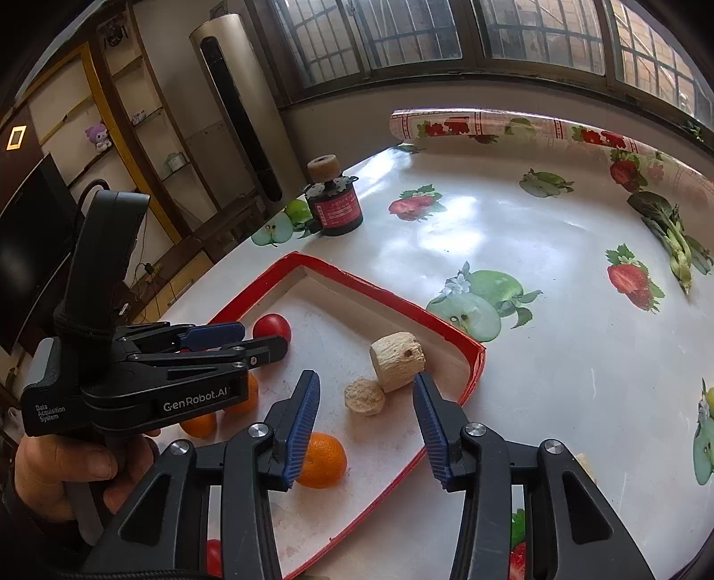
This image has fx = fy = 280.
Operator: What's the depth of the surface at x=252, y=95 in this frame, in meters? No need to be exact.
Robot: 1.2 m
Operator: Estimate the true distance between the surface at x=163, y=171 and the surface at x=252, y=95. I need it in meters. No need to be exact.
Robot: 0.8 m
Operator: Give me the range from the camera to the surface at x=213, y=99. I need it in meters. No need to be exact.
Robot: 1.2 m
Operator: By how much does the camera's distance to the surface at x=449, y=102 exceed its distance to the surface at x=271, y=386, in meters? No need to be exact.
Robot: 0.7 m
